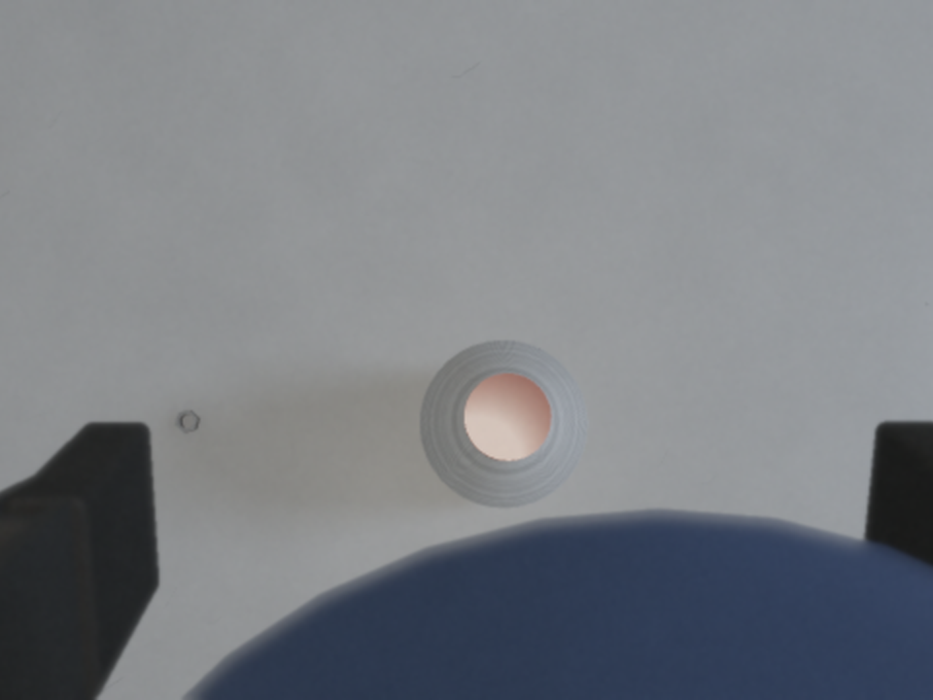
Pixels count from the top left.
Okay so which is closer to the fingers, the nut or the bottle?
The bottle.
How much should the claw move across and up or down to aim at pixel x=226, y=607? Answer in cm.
10 centimeters to the left, then 19 centimeters down.
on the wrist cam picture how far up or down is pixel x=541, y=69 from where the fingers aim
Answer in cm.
6 centimeters up.
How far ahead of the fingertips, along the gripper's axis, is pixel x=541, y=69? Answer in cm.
43 centimeters.
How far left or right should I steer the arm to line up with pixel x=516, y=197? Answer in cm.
3 centimeters to the right.
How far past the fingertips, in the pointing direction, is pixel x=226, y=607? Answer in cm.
34 centimeters.
